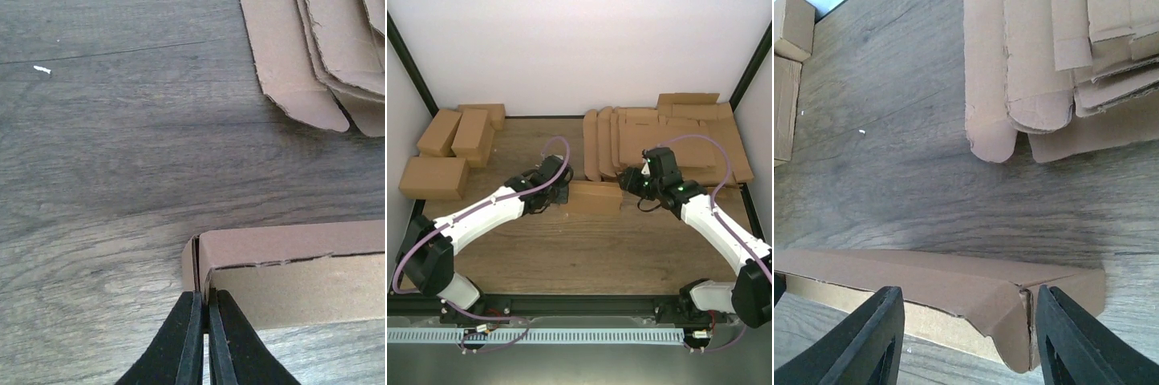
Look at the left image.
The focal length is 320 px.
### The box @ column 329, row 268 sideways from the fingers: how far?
Right by 0.038 metres.

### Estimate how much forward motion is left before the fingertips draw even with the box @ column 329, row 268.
0.007 metres.

